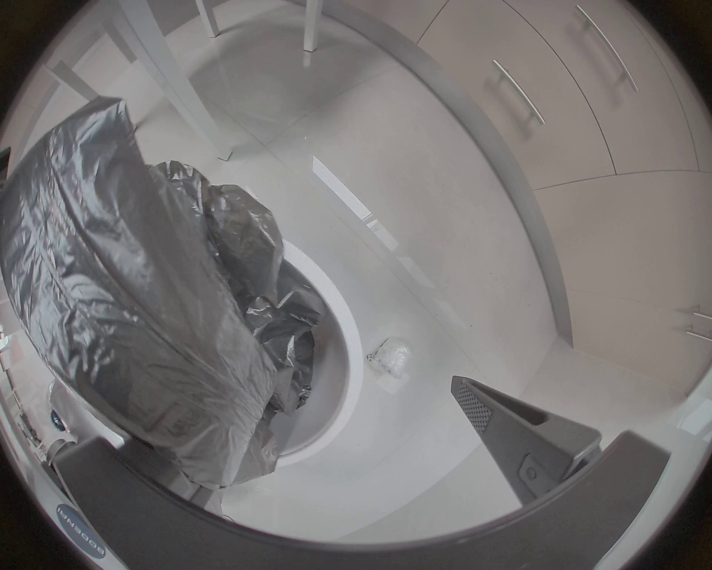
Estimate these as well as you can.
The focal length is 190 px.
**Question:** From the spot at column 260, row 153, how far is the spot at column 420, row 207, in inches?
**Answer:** 13.7 in.

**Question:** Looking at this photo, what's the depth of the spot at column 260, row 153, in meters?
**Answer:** 0.299 m.

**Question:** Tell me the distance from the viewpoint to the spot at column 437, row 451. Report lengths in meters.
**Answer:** 0.544 m.

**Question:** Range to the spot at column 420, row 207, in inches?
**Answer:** 15.4 in.

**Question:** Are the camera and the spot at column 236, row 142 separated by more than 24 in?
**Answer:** Nope.

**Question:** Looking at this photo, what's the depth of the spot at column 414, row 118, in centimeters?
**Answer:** 35.7 cm.

